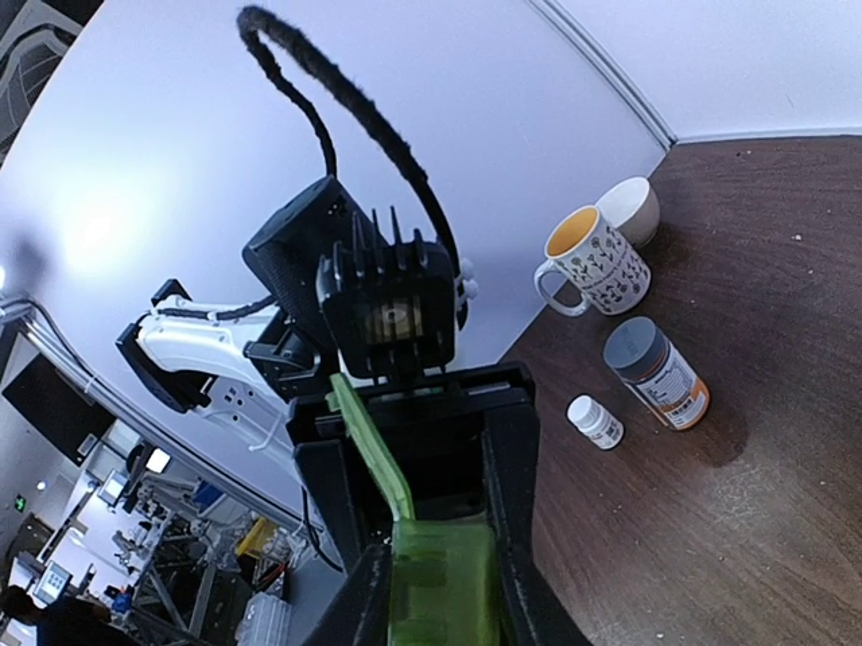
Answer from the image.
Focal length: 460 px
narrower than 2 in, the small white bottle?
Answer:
Yes
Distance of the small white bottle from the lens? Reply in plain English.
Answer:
Its depth is about 16.2 in.
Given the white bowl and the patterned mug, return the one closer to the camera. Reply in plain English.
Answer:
The patterned mug, it seems.
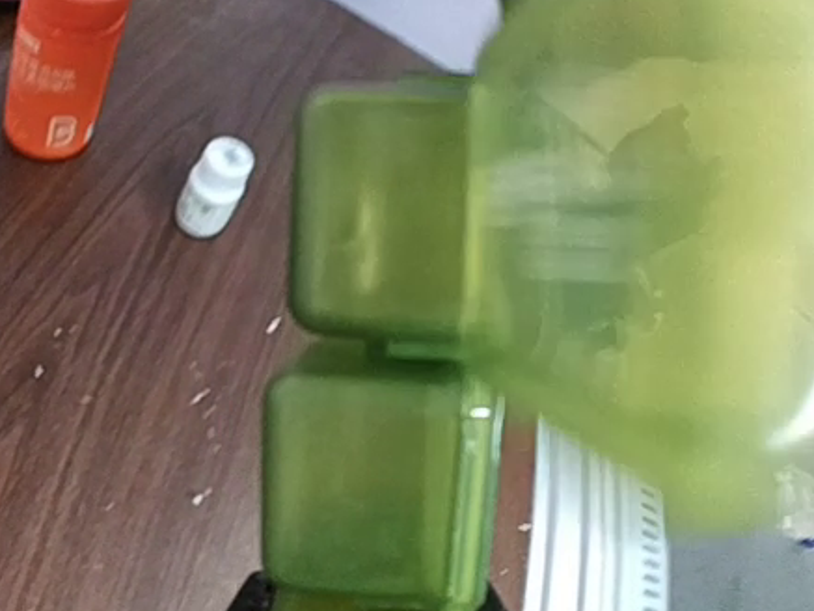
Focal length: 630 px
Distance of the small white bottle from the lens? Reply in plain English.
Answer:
Its depth is about 12.2 in.
